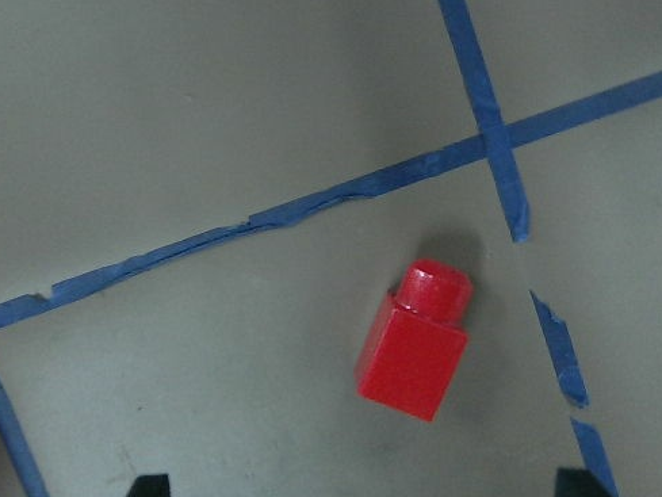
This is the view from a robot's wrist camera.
The spot at pixel [343, 480] — depth? [cm] Answer: Close to 27.4 cm.
The spot at pixel [478, 370] — depth? [cm] Answer: Close to 26.8 cm.
The spot at pixel [81, 370] — depth? [cm] Answer: Close to 26.7 cm.
The spot at pixel [374, 455] — depth? [cm] Answer: Close to 27.3 cm.
The spot at pixel [475, 396] — depth? [cm] Answer: Close to 27.0 cm.
The spot at pixel [400, 322] — depth? [cm] Answer: Close to 23.3 cm.
What distance separates the spot at pixel [566, 251] from the camera? [cm] Answer: Estimated at 26.2 cm.
